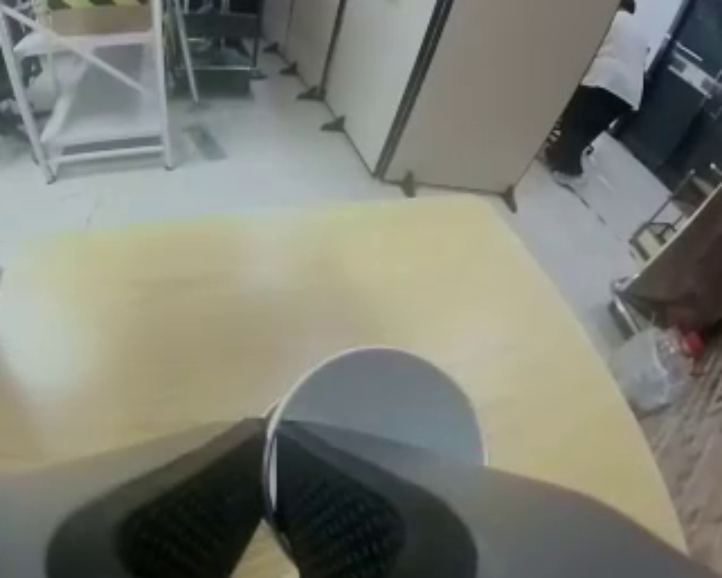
the depth at point (120, 113)? (Unit: centimetres) Use a full sentence.
Answer: The estimated depth of point (120, 113) from the camera is 123.5 cm.
Please report the distance between the lens and the cup at (390, 399). (Unit: centimetres) Use a full sentence.
Answer: The cup at (390, 399) is at a depth of 12.9 cm.
Find the distance between point (403, 106) and the camera. (Unit: centimetres) Use a full sentence.
Answer: Point (403, 106) has a depth from the camera of 144.3 cm.
So how far away from us is point (455, 315) in this picture? (Unit: centimetres) Use a full sentence.
Answer: Looking through the camera, point (455, 315) is about 35.3 cm away.
From this vantage point, how far off is point (464, 118)? (Unit: centimetres) Use a full sentence.
Answer: The camera's distance to point (464, 118) comes out to 153.3 cm.
Find the depth of point (426, 5). (Unit: centimetres) Use a full sentence.
Answer: Along the camera's viewing axis, point (426, 5) is 112.5 cm out.
How far is it from the cup at (390, 399) over to point (455, 315)? (Unit: centimetres) Use a full sentence.
Answer: The direct distance between the cup at (390, 399) and point (455, 315) works out to 23.9 cm.
Range to point (531, 34)? (Unit: centimetres) Use a full sentence.
Answer: Point (531, 34) lies at roughly 123.2 cm from the camera.
